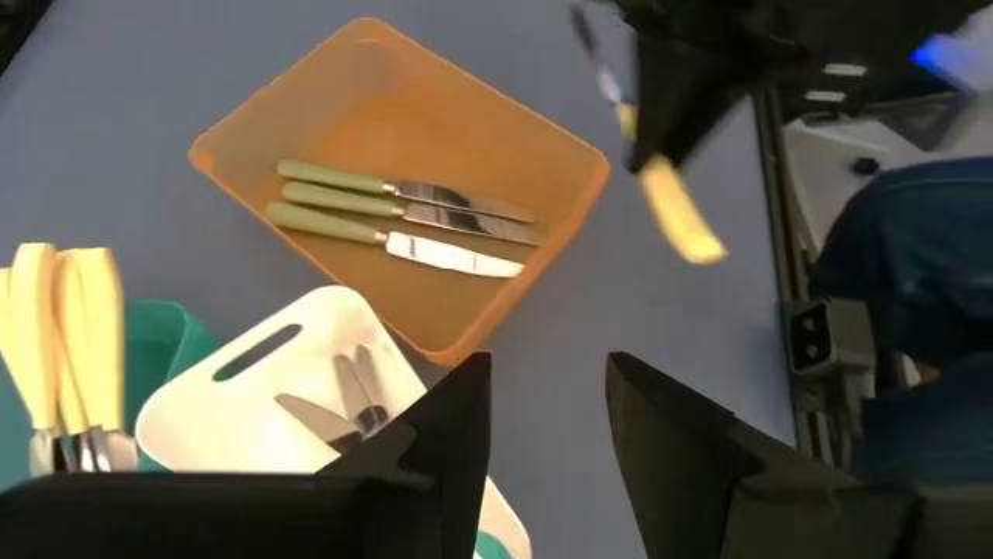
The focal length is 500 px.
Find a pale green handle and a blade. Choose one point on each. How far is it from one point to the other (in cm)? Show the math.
Pale green handle: pixel (295, 170), depth ≈ 41.4 cm
Blade: pixel (425, 193), depth ≈ 41.2 cm
Difference in the image plane ≈ 11.0 cm
Depth difference = 41.4 − 41.2 = 0.2 cm
Distance = √(difference in the image plane² + depth difference²) = √(11.0² + 0.2²) = 11.0 cm
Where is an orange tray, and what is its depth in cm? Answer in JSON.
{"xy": [377, 111], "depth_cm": 45.4}
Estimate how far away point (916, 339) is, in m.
0.61
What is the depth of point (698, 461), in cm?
6.6
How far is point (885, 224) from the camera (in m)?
0.59
